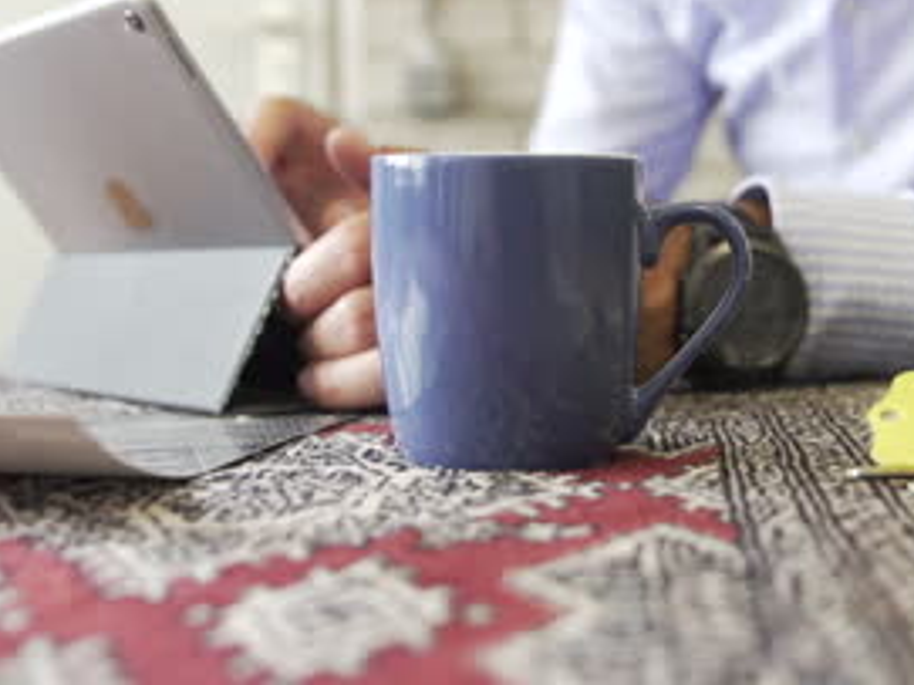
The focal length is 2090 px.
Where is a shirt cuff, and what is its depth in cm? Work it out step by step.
Pixel: (858, 278)
Endpoints: (817, 194), (902, 369)
Size in the image = sqrt((902 - 817)^2 + (369 - 194)^2) = 195 px
True size ≈ 8.0 cm
Distance = focal length * true size / size in the image = 2090 * 8.0 / 195 = 85.7 cm
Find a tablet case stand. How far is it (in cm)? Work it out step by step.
Pixel: (160, 329)
Endpoints: (21, 329), (291, 332)
Size in the image = sqrt((291 - 21)^2 + (332 - 329)^2) = 270 px
True size ≈ 10.8 cm
Distance = focal length * true size / size in the image = 2090 * 10.8 / 270 = 83.6 cm
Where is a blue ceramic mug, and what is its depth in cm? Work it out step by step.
Pixel: (521, 305)
Endpoints: (470, 467), (568, 156)
Size in the image = sqrt((568 - 470)^2 + (467 - 156)^2) = 326 px
True size ≈ 10.0 cm
Distance = focal length * true size / size in the image = 2090 * 10.0 / 326 = 64.1 cm
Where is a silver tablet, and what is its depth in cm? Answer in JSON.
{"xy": [112, 133], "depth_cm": 80.7}
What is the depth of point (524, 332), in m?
0.641
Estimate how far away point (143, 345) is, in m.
0.842
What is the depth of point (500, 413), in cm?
64.1
